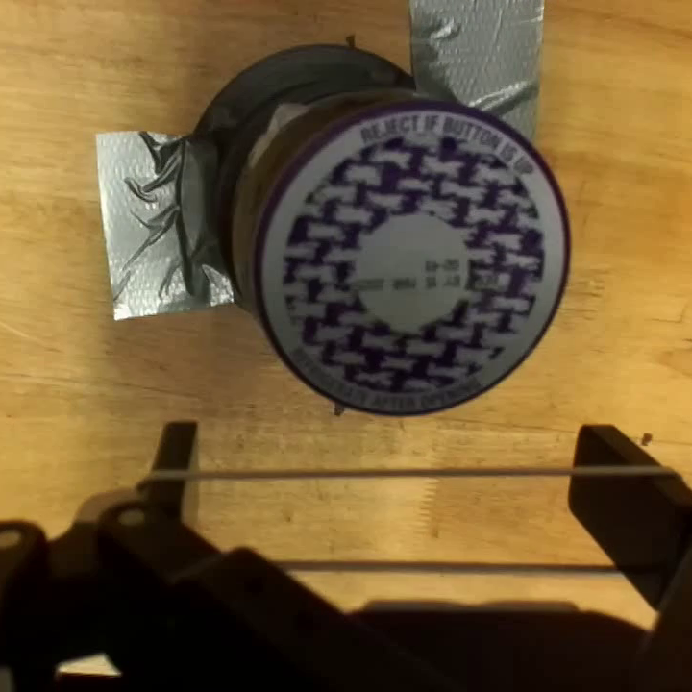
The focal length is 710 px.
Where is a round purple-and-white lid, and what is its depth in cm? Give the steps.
Position in the image: (411, 270)
Opposite edges: (396, 414), (427, 101)
Span in the image = √((427 − 396)² + (414 − 101)²) = 315 px
Actual span ≈ 6.3 cm
Distance from the camera = focal length × actual span ÷ span in the image = 710 × 6.3 ÷ 315 = 14.2 cm
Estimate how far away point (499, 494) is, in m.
0.322
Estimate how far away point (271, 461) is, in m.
0.309
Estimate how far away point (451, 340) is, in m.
0.147
